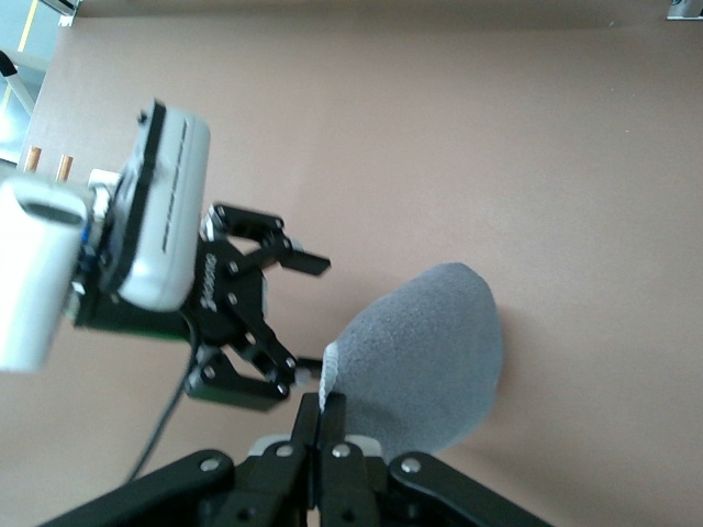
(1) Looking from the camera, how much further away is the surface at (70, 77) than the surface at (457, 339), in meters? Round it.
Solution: About 0.76 metres.
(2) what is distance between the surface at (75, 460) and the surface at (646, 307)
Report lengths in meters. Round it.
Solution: About 0.93 metres.
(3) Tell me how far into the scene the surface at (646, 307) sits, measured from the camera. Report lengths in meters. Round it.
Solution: About 0.43 metres.
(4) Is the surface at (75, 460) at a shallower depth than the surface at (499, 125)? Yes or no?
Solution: No.
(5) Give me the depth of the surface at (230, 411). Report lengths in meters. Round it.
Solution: About 0.63 metres.
